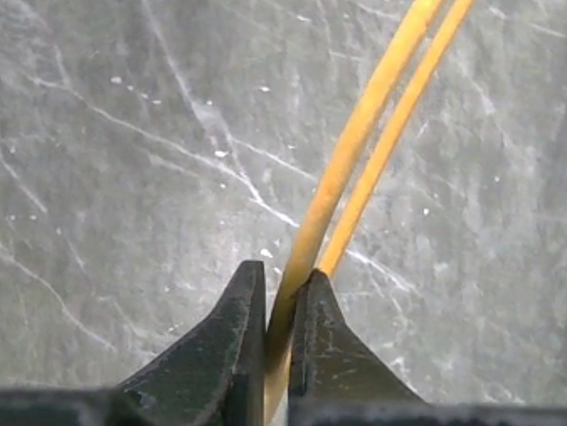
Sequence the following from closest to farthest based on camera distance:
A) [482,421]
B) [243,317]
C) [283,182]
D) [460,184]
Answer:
[482,421]
[243,317]
[460,184]
[283,182]

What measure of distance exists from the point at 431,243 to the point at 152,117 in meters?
0.191

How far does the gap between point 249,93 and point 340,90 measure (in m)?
0.056

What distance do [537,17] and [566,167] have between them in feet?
0.279

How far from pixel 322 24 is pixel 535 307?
0.208 m

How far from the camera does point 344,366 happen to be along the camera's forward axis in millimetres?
93

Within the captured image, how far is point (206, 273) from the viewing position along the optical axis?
0.427 metres

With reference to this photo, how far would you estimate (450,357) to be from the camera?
396 mm

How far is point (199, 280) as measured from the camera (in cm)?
42.9

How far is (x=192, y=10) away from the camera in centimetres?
40.5

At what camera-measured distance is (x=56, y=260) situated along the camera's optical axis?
45.3cm

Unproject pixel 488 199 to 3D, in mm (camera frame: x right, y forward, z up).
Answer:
(119, 377, 8)

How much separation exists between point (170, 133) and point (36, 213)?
11.2 cm

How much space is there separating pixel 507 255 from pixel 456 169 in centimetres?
5.8

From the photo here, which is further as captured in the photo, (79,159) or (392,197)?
(79,159)

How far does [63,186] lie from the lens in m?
0.444

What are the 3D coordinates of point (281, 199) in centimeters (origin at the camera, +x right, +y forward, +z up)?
(-0.1, 40.8, 0.8)

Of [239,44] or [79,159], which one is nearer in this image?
[239,44]

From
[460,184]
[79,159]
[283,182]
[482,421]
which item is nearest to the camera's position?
[482,421]

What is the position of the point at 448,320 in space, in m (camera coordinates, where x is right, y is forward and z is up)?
(0.100, 0.393, -0.065)

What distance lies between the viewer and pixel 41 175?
0.447 m

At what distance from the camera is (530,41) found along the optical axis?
360mm
